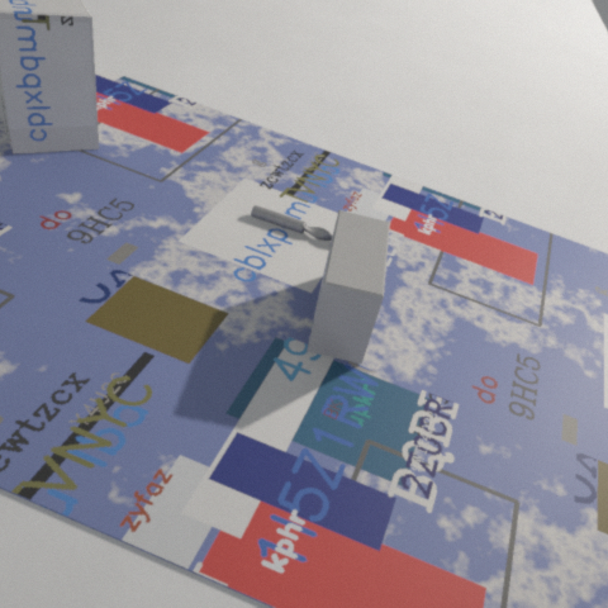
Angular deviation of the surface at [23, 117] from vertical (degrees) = 0
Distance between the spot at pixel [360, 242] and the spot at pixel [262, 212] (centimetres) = 8
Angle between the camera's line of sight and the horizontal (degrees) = 41
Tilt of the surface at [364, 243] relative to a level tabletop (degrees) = 0
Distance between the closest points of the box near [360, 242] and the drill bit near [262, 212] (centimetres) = 2
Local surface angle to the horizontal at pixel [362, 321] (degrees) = 90
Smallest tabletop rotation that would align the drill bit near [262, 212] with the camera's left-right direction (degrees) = 18
